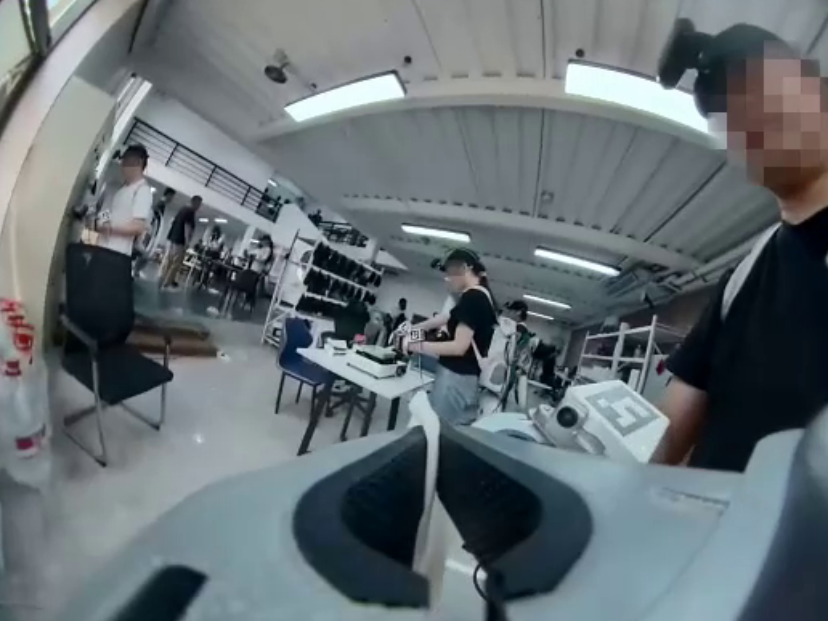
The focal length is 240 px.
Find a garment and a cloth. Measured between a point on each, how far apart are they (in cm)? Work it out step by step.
Garment: pixel (472, 310), depth ≈ 123.5 cm
Cloth: pixel (454, 392), depth ≈ 123.5 cm
Offset in the image plane ≈ 44.1 cm
Depth offset = 123.5 - 123.5 = 0.0 cm
Distance = √(offset in the image plane² + depth offset²) = √(44.1² + 0.0²) = 44.1 cm
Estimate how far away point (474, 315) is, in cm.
123.2
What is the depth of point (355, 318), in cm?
245.4
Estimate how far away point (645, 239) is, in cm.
234.1
